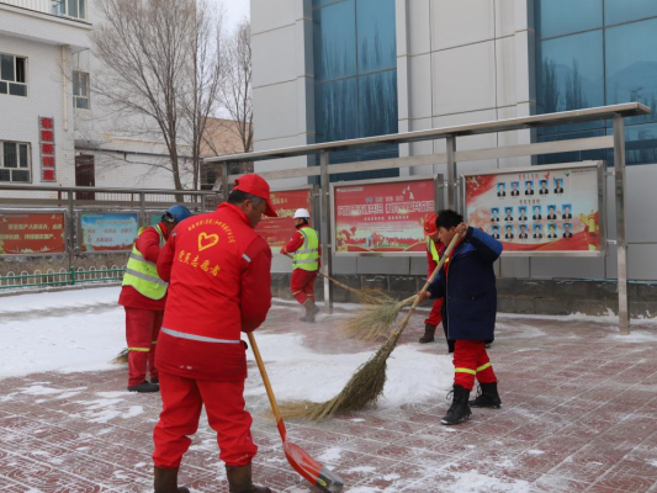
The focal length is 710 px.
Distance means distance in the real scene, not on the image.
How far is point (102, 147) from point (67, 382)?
2344 cm

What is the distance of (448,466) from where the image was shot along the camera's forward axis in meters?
4.19

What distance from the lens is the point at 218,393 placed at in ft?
11.5

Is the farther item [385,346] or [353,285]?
[353,285]

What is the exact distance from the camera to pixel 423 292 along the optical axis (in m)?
5.49

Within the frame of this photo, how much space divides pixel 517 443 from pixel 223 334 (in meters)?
2.23

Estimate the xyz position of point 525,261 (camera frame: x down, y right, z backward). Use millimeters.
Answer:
(241, 3084, -11092)

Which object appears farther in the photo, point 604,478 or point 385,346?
point 385,346

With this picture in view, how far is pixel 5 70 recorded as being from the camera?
25.3 m

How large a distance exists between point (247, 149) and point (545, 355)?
22.7 m

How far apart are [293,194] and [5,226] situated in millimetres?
7338

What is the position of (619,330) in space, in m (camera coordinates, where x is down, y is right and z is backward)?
(1.09, 3.74, -9.13)

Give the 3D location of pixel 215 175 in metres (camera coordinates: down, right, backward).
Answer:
(-3.42, -5.47, -33.98)

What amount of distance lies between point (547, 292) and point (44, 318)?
8.04 m

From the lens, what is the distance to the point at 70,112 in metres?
26.9

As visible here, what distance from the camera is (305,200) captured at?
1247cm

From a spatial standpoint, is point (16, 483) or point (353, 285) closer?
point (16, 483)

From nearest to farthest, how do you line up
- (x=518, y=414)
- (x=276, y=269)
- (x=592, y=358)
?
(x=518, y=414) < (x=592, y=358) < (x=276, y=269)

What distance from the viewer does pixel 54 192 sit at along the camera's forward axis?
2565cm

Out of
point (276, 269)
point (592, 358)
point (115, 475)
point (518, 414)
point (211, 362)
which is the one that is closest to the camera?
point (211, 362)

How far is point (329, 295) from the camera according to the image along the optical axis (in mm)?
11877

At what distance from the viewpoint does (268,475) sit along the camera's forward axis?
416 centimetres

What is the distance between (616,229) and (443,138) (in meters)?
3.28
